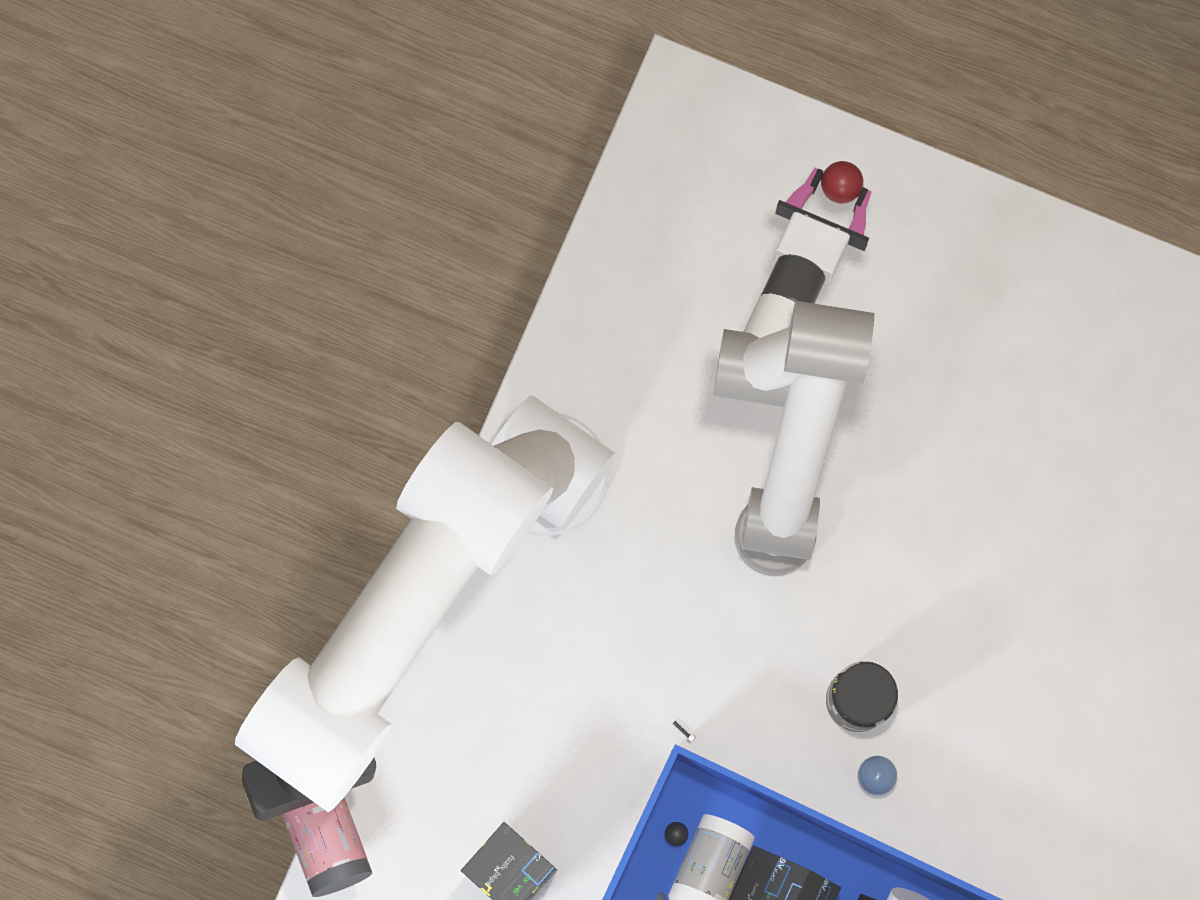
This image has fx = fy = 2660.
Operator: Taking depth into account, what's the distance between the ball at (877,775) and the point at (679,556)?
Robot: 32 cm.
Operator: How much is the distance from the jar at (862,696) to the box at (508,867)?
Robot: 42 cm.
Operator: what depth is the point at (679,556) at
Robot: 293 cm.
Operator: Compared with the point at (281,662), is the jar at (862,696) closer to the camera? True or false?
Robot: True.
Operator: How far does the box at (508,867) lie from the point of view of this shot?
Robot: 268 cm.
Operator: From the camera's point of view, is the point at (1037,0) or the ball at (877,775) farther away?
Robot: The point at (1037,0).
Operator: Measure the point at (298,683) to the point at (1112,773), straight line.
Robot: 94 cm.
